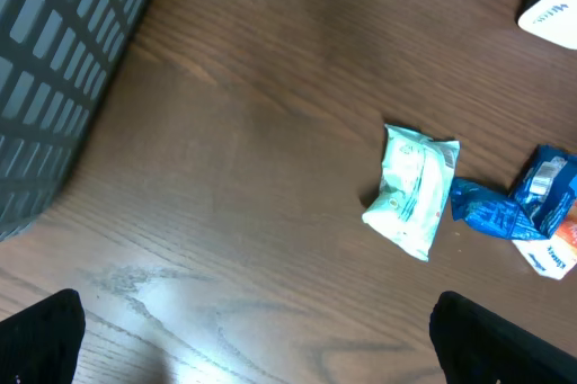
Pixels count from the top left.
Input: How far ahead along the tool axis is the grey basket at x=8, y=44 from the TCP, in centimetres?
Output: 11.6
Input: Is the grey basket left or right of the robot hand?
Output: left
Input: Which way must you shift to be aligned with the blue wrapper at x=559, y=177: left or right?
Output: right
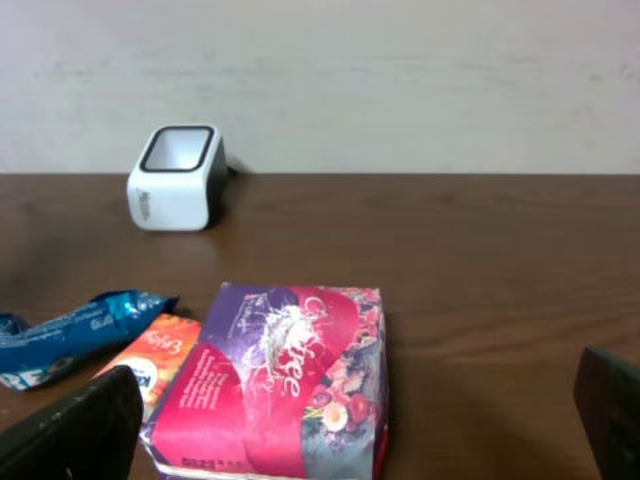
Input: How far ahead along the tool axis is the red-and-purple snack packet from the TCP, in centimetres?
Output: 9.1
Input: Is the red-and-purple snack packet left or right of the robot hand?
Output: left
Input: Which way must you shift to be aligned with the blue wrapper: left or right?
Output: left
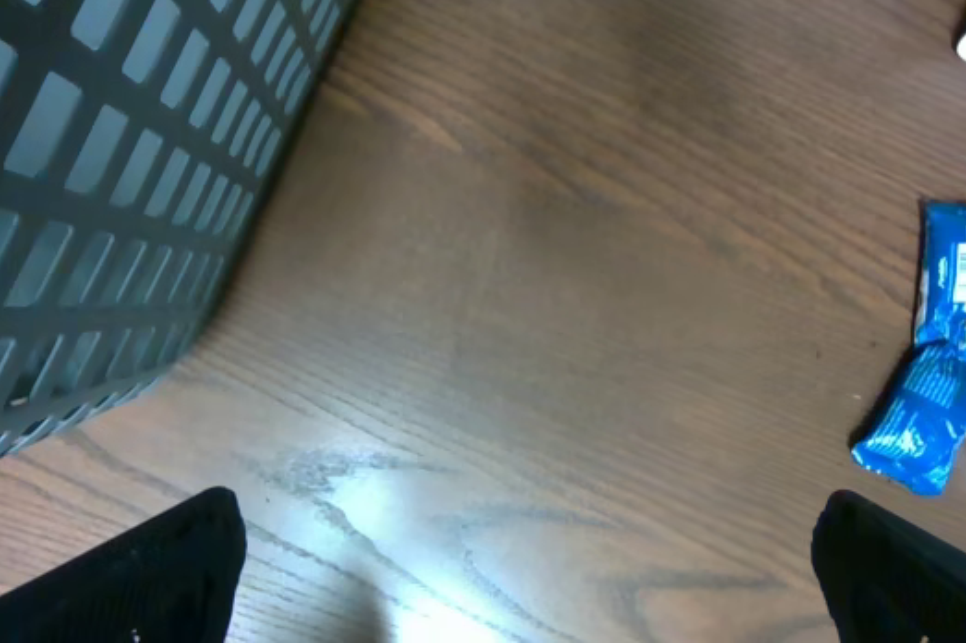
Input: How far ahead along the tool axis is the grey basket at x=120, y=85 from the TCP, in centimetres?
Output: 11.7
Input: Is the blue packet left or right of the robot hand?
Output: right
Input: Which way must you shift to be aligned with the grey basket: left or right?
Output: left
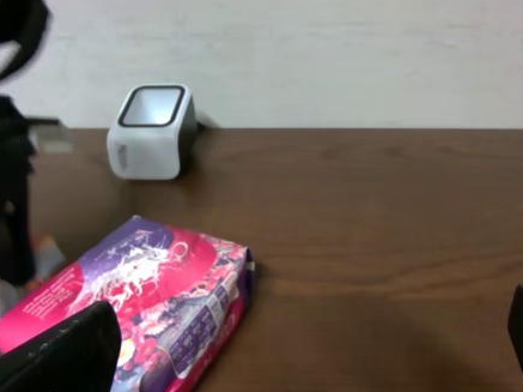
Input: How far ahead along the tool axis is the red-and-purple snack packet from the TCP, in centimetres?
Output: 14.1
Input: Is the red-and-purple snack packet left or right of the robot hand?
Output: left
